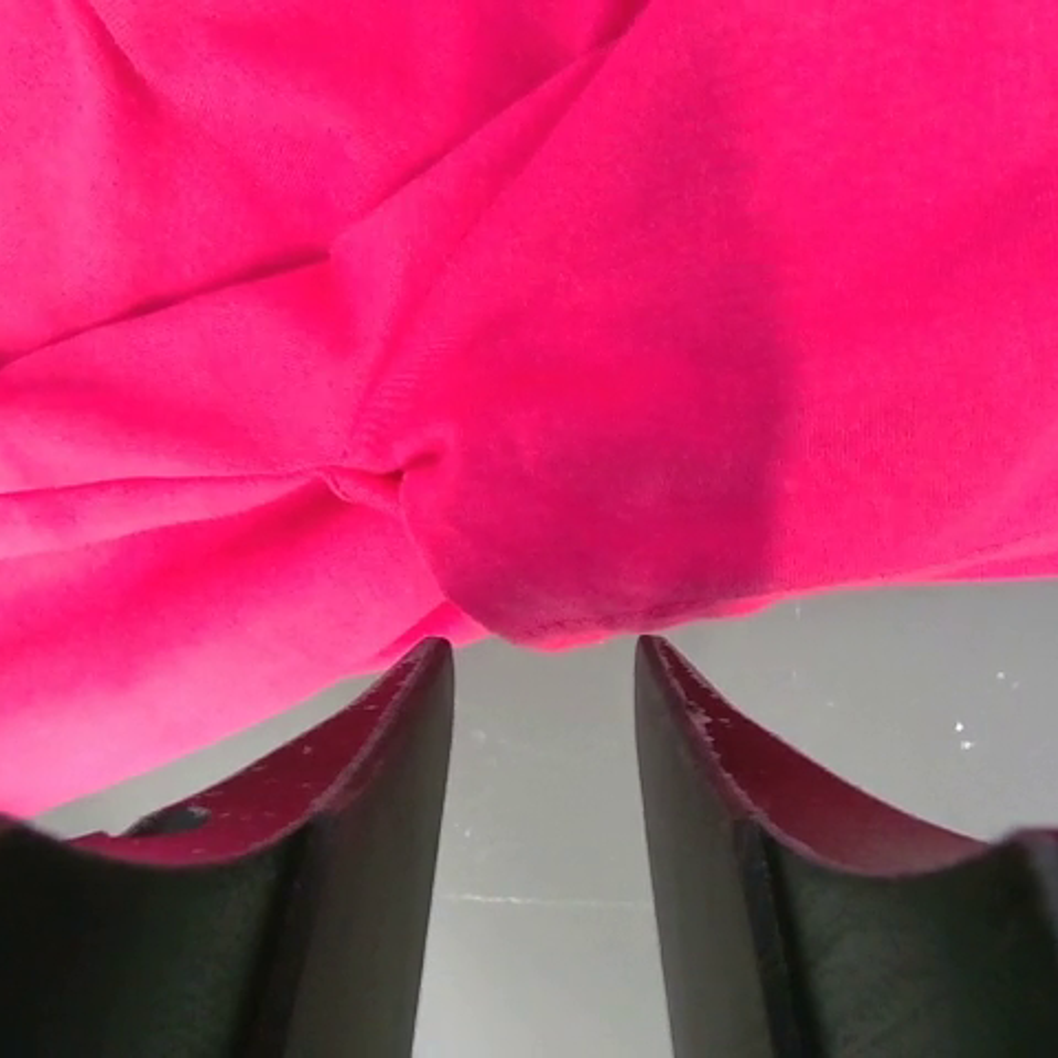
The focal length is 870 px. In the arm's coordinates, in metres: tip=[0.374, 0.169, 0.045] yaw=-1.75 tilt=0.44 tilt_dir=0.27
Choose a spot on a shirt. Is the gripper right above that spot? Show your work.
Shirt: pixel (587, 508)
Where the gripper would land: (542, 653)
Gap right in the image ≈ 0.008 m
Gap up in the image ≈ 0.031 m
Image right, in the arm's axes = (cos(yaw), sin(yaw)) = (cos(-1.75), sin(-1.75)) = (-0.178, -0.984)
Image up, in the arm's axes = (-sin(yaw), cos(yaw)) = (0.984, -0.178)
Move = gap right × image right + gap up × image up = 0.008 × (-0.178, -0.984) + 0.031 × (0.984, -0.178) = (0.029, -0.013) m
Goal = tip + move = (0.374, 0.169) + (0.029, -0.013) = (0.403, 0.156) m
Distance to move = √(0.029² + (-0.013)²) = 0.032 m
Lined up (within 0.02 m)? 0.032 ≥ 0.02, so no
